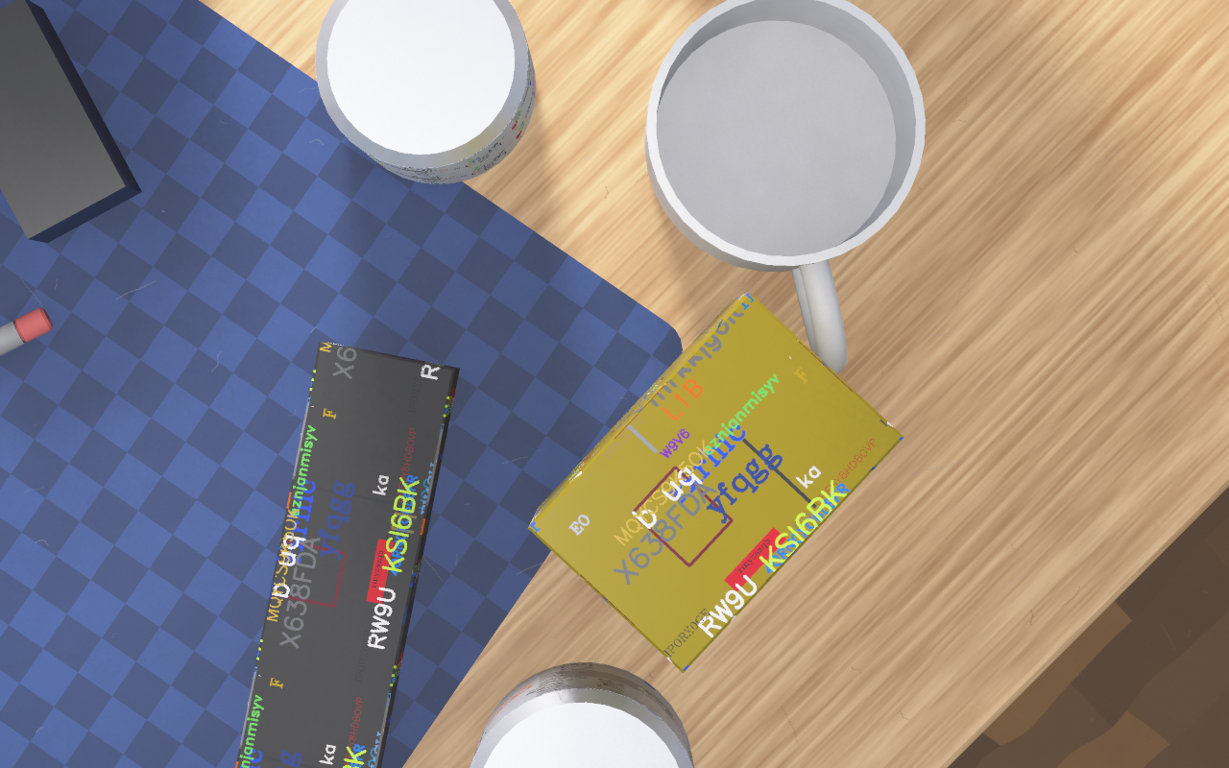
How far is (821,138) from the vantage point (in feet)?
4.28

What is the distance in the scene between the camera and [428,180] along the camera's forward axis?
4.173 ft

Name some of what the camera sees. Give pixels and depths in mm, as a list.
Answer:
- box [713,480]: 1144 mm
- mug [785,142]: 1304 mm

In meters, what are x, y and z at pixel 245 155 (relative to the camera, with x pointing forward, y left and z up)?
(1.308, 0.126, 0.078)

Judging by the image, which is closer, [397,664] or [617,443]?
[617,443]

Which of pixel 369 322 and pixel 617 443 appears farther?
pixel 369 322

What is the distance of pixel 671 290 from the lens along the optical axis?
130.9cm

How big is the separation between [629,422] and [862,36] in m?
0.18

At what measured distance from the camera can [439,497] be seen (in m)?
1.31

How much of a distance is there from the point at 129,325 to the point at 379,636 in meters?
0.14

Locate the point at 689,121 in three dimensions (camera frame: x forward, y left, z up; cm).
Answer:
(130.4, -2.6, 8.9)

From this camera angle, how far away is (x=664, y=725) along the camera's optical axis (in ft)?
3.95

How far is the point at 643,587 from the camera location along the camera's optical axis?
1.15 m

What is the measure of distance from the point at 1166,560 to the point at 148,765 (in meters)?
0.89

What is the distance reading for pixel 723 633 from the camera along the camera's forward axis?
4.297 ft

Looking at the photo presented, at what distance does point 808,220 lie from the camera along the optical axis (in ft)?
4.28

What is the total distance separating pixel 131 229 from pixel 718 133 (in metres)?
0.20
